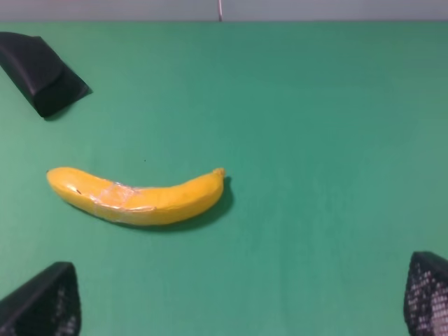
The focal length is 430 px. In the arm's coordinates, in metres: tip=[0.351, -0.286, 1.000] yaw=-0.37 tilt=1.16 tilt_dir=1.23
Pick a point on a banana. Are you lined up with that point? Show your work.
Banana: pixel (136, 198)
Going straight down, the gripper lands: below the picture
Gap right in the picture ≈ -0.089 m
Gap up in the picture ≈ 0.199 m
Picture right, in the arm's axes = (cos(yaw), sin(yaw)) = (cos(-0.37), sin(-0.37)) = (0.932, -0.362)
Picture up, in the arm's axes = (-sin(yaw), cos(yaw)) = (0.362, 0.932)
Move = gap right * picture right + gap up * picture up = -0.089 * (0.932, -0.362) + 0.199 * (0.362, 0.932) = (-0.011, 0.218) m
New position = tip + move = (0.351, -0.286) + (-0.011, 0.218) = (0.340, -0.068) m
Length of the move = sqrt((-0.011)^2 + 0.218^2) = 0.218 m
Lined up (within 0.02 m)? 0.218 >= 0.02, so no
